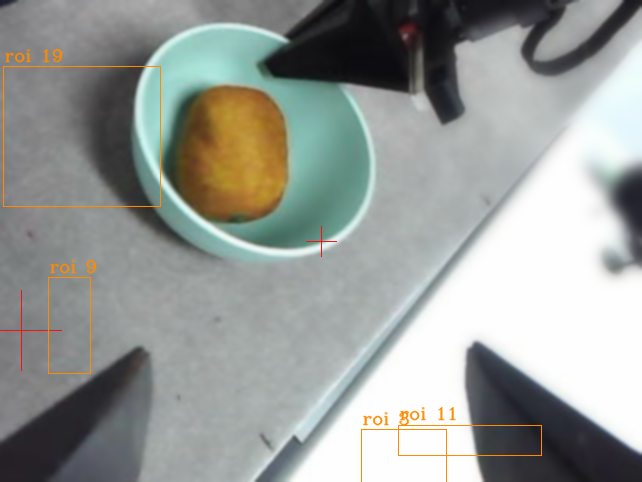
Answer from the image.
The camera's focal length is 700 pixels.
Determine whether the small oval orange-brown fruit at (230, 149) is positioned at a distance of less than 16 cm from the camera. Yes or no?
no
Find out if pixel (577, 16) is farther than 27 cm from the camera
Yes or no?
yes
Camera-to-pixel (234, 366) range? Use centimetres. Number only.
33.7
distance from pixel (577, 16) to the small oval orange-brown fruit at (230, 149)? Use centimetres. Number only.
41.2
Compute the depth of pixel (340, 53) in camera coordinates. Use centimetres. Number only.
33.4
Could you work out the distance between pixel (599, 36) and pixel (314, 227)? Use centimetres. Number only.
17.2
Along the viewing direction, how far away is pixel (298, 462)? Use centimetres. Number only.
33.7
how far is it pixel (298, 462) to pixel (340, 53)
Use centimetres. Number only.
19.5
